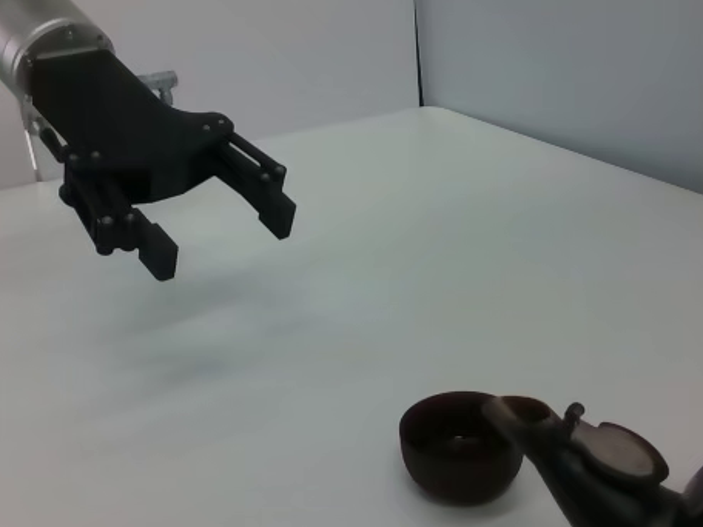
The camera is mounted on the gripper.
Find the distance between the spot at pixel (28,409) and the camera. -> The estimated depth of the spot at pixel (28,409) from the camera is 47.9 cm.
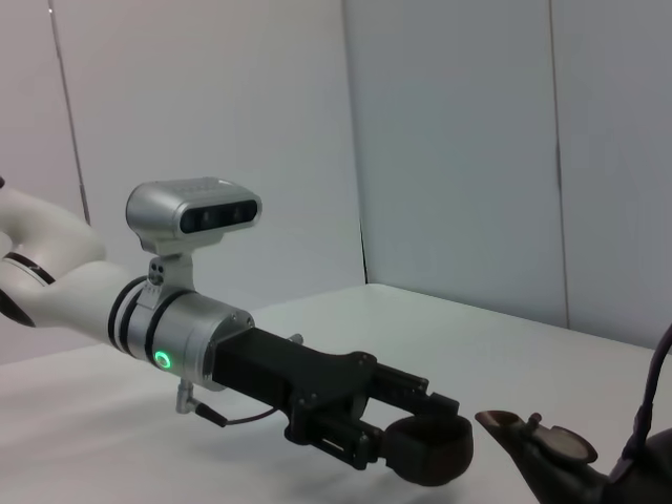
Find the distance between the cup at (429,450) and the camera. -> The estimated depth of the cup at (429,450) from the camera is 33.1 cm.
